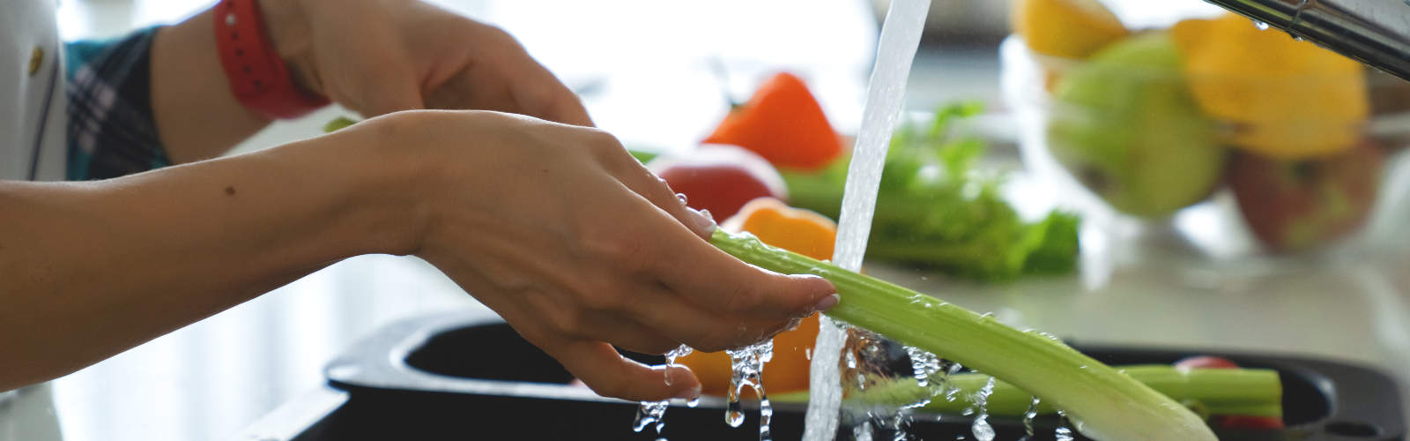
[request] Along whichever side is longest, how long is the orange bell pepper at [787, 342]?
1. 244 mm
2. 431 mm
3. 78 mm
4. 138 mm
[reply] 3.
[request] Estimate the true distance between the green pear at [1135, 129] and the red tomato at [719, 178].
1. 627 mm
2. 445 mm
3. 224 mm
4. 316 mm
[reply] 3.
[request] Jaw opening for the green pear?
1. 113 mm
2. 75 mm
[reply] 2.
[request] What is the real-world size of the red tomato at [719, 178] at its longest?
1. 19 mm
2. 71 mm
3. 29 mm
4. 46 mm
[reply] 2.
[request] Give me the depth of the red tomato at [719, 178].
1. 483 mm
2. 934 mm
3. 1809 mm
4. 249 mm
[reply] 2.
